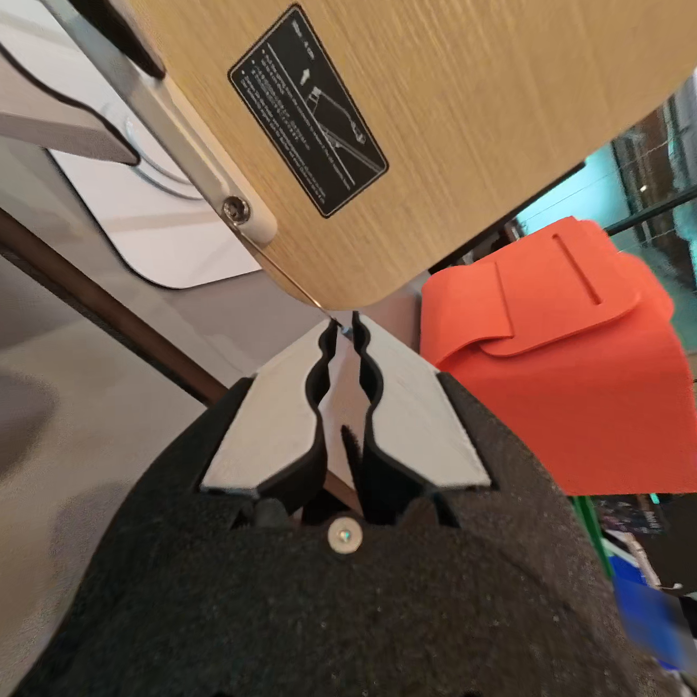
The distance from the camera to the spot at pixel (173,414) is 18.4 cm.
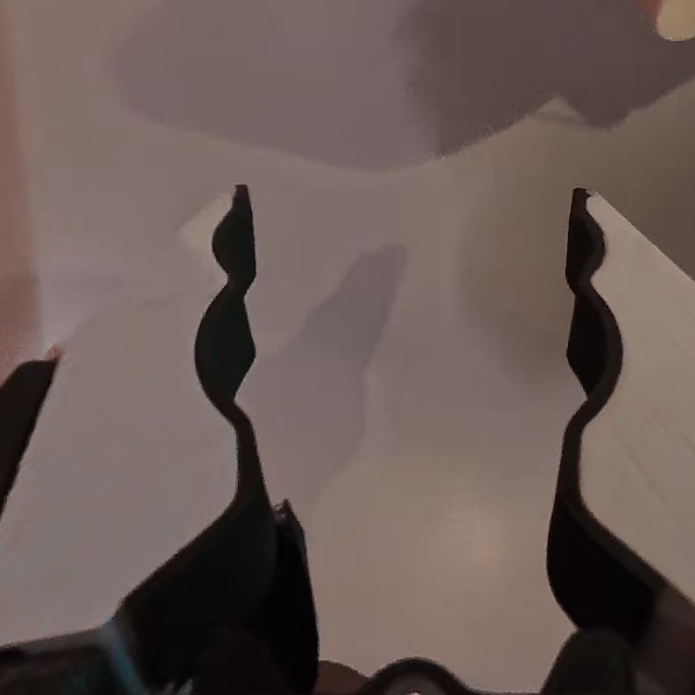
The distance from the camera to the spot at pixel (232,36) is 22.1 cm.
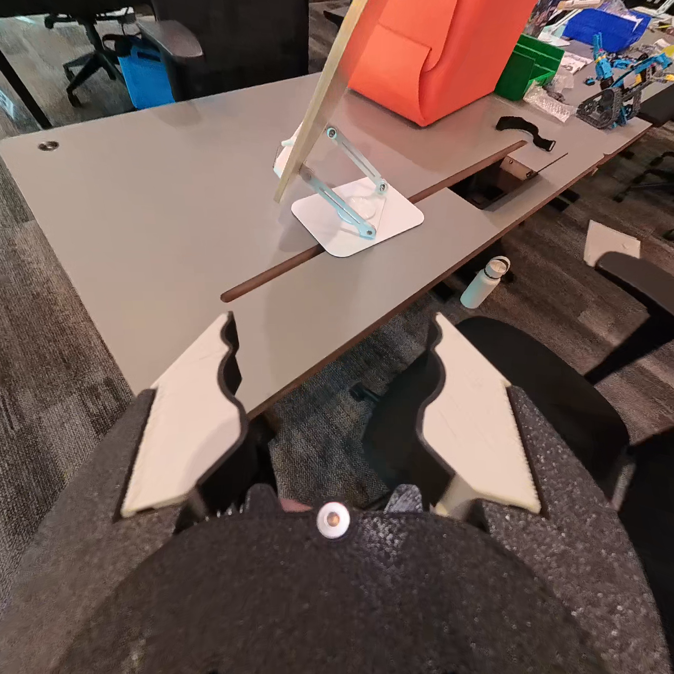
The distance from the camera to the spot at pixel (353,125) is 72.1 cm.
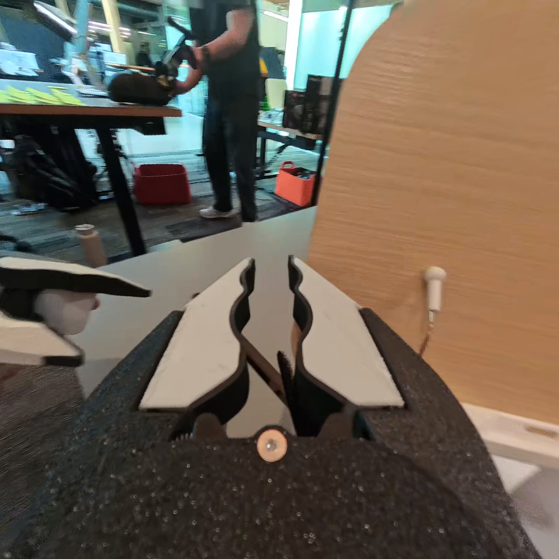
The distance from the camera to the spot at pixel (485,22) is 12.4 cm.
